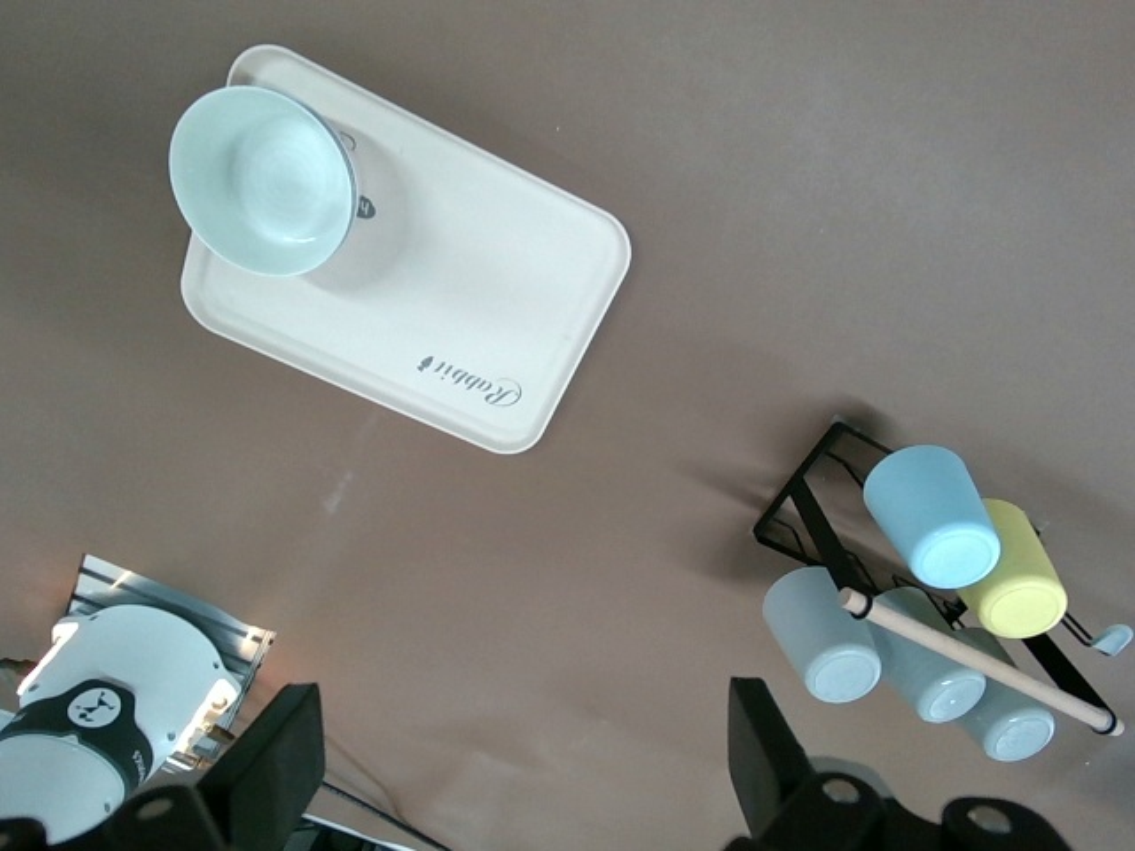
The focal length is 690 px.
Q1. I want a half-size crop that excludes the light blue cup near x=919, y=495. Which half do I discard, left or right?
A1. Right

Q2. Would a person facing the camera need to reach to their right to get the light blue cup?
A2. No

